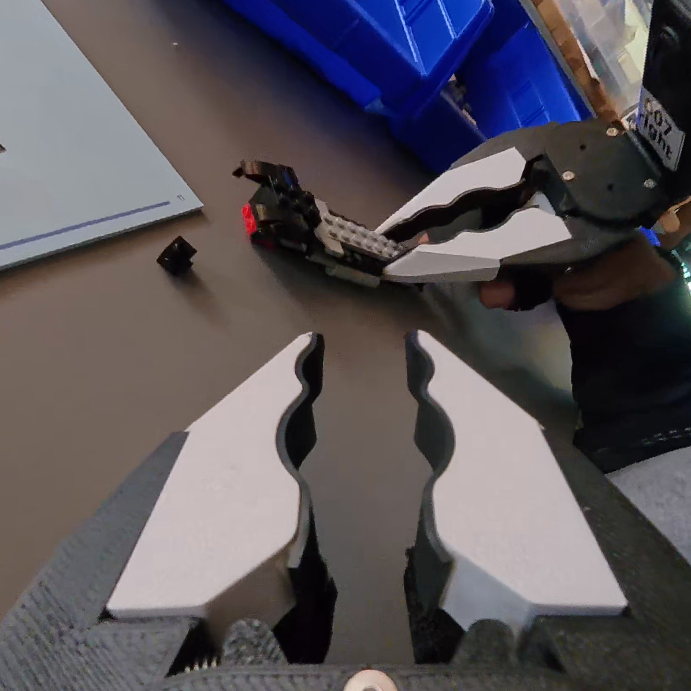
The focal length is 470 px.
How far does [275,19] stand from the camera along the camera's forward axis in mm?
292

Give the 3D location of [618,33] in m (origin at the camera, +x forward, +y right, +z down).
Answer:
(1.387, 0.792, -0.885)

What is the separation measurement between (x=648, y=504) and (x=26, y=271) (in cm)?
30.6

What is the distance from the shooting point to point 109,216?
0.165 metres

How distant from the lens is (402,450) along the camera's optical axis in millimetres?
218

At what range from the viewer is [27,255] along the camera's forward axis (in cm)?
14.0

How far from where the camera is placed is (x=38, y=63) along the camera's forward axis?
0.177 metres

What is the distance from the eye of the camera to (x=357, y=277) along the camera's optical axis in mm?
242

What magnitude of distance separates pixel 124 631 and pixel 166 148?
0.622 feet

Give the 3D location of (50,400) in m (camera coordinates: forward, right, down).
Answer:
(0.127, -0.077, 0.016)

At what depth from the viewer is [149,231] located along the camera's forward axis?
0.579ft

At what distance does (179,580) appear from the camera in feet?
0.214

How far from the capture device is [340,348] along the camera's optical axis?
220 millimetres

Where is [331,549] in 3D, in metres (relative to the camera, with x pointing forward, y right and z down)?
(0.163, -0.005, 0.075)
